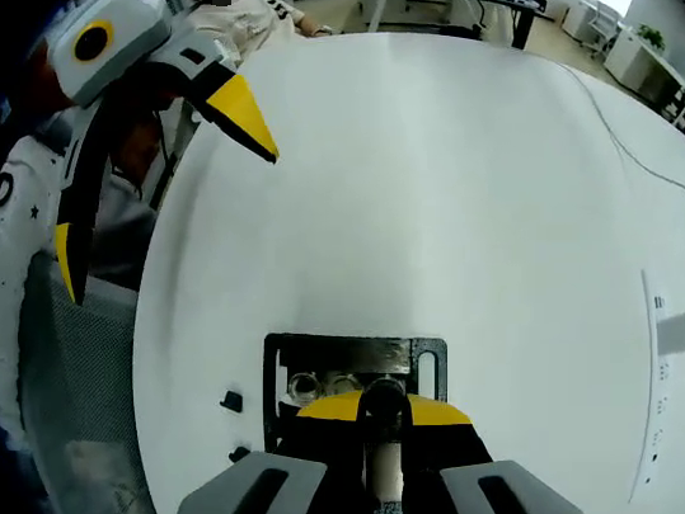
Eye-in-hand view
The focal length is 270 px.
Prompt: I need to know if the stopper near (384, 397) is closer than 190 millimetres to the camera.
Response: Yep.

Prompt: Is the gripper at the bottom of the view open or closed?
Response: Closed, or nearly so

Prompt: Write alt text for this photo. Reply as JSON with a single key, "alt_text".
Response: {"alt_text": "A gripper with yellow and black fingers reaches over a black rack on a white table, with a second gripper at the upper left."}

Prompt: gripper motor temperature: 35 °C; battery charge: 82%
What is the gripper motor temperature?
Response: 35 °C

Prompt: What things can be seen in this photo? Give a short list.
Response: White table, black rack, grippers with yellow tips, small black pieces, cable, person, plant

